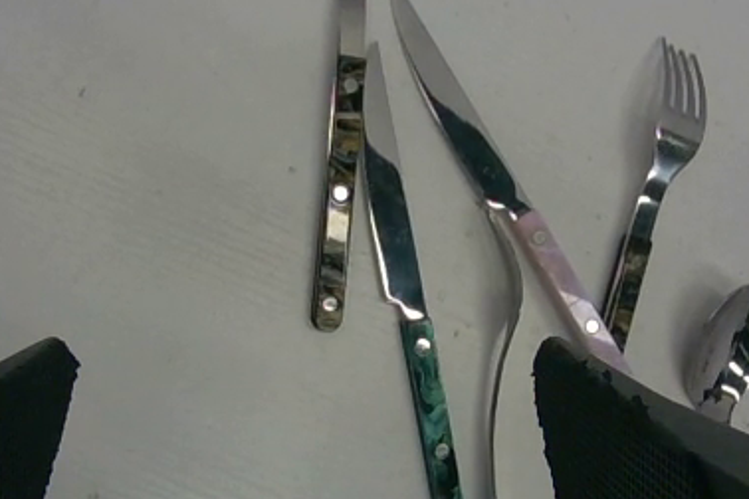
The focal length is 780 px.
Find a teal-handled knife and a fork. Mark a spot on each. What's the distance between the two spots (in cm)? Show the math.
Teal-handled knife: pixel (387, 200), depth: about 33.3 cm
Fork: pixel (682, 113), depth: about 35.5 cm
Gap in the image plane: about 14.4 cm
Depth gap = 35.5 - 33.3 = 2.2 cm
Straight-line distance = sqrt(gap in the image plane^2 + depth gap^2) = sqrt(14.4^2 + 2.2^2) = 14.6 cm
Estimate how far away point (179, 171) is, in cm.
31.4
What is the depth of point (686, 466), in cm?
8.5
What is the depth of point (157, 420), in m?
0.308
